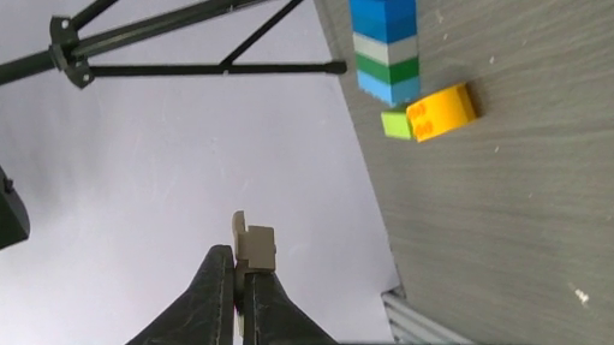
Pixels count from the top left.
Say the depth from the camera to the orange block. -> 41.6 centimetres
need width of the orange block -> 3.1 centimetres
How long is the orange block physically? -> 5.1 centimetres
